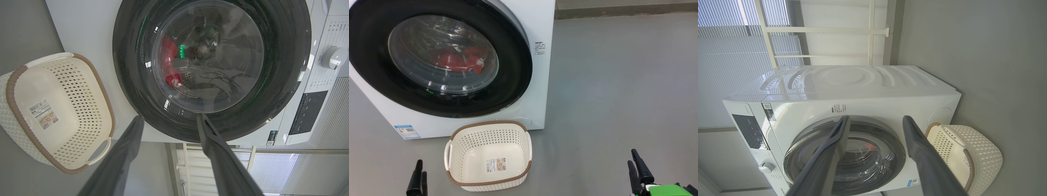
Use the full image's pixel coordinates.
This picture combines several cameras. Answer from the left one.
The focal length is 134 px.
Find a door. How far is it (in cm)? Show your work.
Pixel: (130, 54)
Edges: (115, 71), (301, 71)
Apparent size = 301 - 115 = 186 px
True size ≈ 43.4 cm
Distance from the camera = focal length × true size / apparent size = 134 × 43.4 / 186 = 31.3 cm
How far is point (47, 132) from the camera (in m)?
0.357
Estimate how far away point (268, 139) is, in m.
0.416
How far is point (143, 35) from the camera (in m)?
0.311
